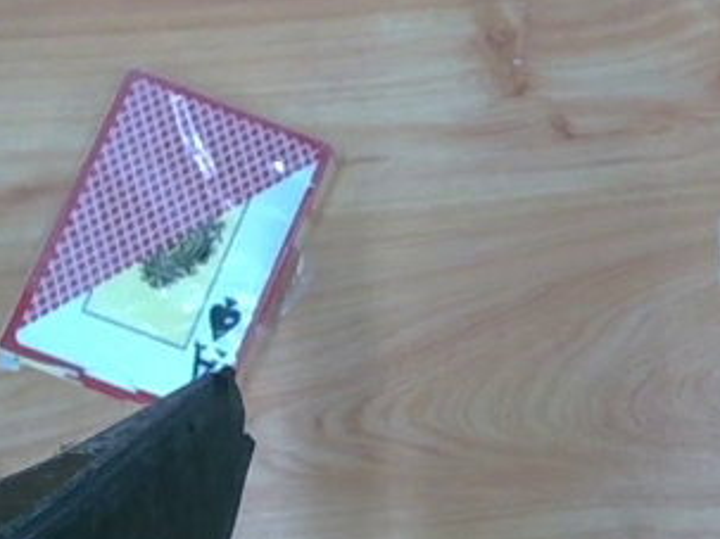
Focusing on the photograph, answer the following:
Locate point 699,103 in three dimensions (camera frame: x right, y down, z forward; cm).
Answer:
(11.4, -5.6, 33.2)

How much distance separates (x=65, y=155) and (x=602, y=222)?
169 millimetres

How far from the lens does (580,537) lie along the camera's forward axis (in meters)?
0.313

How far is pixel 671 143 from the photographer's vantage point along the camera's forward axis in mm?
330

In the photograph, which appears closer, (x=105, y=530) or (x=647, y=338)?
(x=105, y=530)

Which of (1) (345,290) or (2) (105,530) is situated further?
(1) (345,290)

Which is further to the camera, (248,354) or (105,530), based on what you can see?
(248,354)

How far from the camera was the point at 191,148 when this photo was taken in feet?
1.037

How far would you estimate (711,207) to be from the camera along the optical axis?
32.7 centimetres

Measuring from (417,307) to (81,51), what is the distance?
132mm

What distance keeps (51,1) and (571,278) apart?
18.6 centimetres

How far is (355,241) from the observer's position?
33.0 cm

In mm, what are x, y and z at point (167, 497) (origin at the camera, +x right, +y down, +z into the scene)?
(-21, 26, 123)

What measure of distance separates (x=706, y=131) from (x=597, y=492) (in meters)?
0.125

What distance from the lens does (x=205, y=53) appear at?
13.44 inches

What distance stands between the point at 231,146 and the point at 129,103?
0.032m

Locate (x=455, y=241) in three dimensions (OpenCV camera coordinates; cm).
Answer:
(3.1, -0.9, 32.9)

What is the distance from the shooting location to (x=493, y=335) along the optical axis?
0.324 meters

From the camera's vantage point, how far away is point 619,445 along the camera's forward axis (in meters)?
0.317

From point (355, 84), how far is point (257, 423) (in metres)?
0.112

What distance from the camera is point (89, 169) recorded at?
31.6 cm
